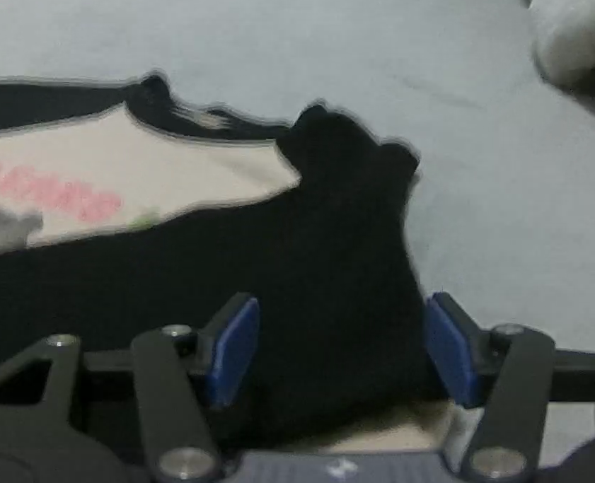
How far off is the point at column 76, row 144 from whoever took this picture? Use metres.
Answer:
about 0.329 m
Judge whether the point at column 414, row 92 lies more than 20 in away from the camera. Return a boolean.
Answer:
false
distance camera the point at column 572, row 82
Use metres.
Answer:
about 0.450 m
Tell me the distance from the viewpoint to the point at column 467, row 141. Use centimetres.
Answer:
about 35.7 cm
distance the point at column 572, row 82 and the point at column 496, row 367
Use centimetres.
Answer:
about 46.4 cm
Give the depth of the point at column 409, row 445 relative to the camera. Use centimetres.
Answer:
about 16.6 cm
